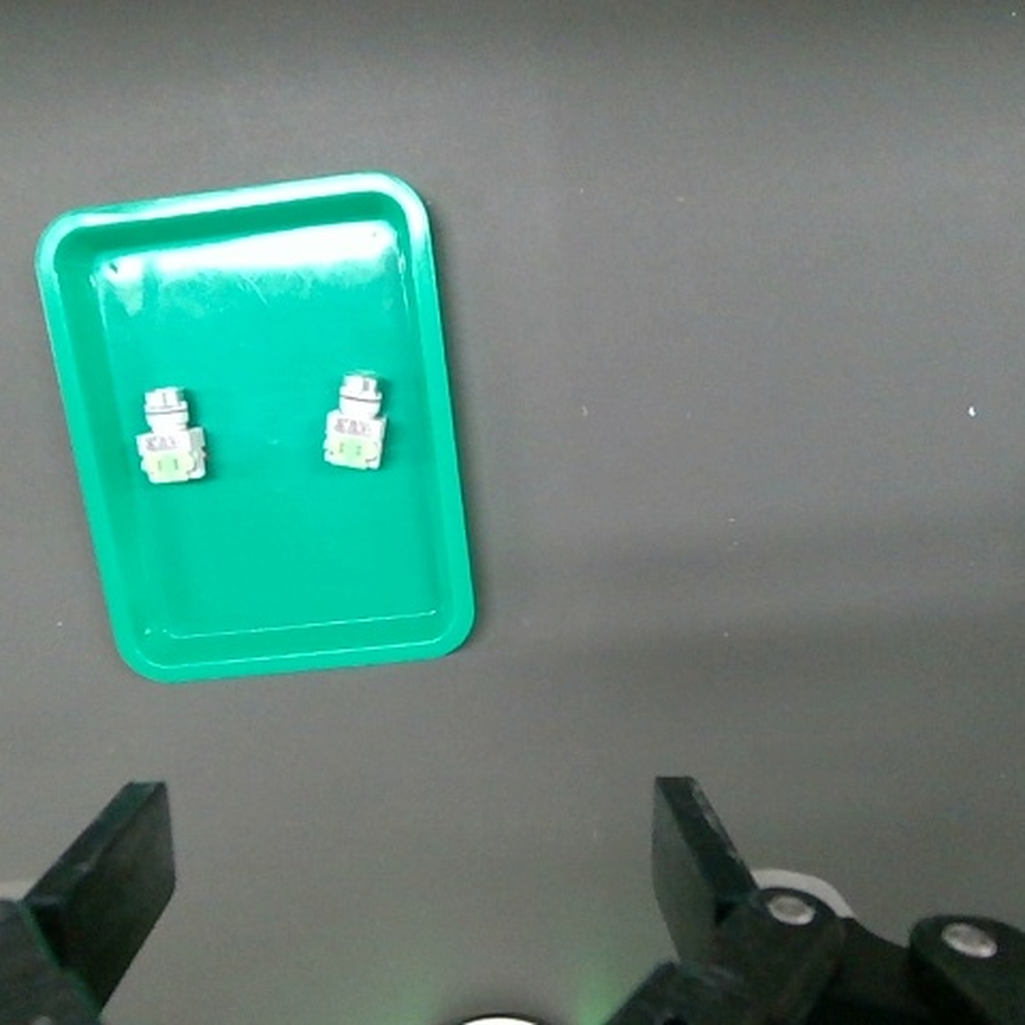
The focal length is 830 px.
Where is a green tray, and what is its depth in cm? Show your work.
Pixel: (244, 297)
Edges: (226, 192), (286, 669)
Size in pixels = √((286 − 226)² + (669 − 192)²) = 481 px
Real size ≈ 32.8 cm
Distance = focal length × real size ÷ size in pixels = 830 × 32.8 ÷ 481 = 56.6 cm
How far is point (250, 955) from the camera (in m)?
0.691
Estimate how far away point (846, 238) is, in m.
0.548
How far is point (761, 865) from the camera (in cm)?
65.4
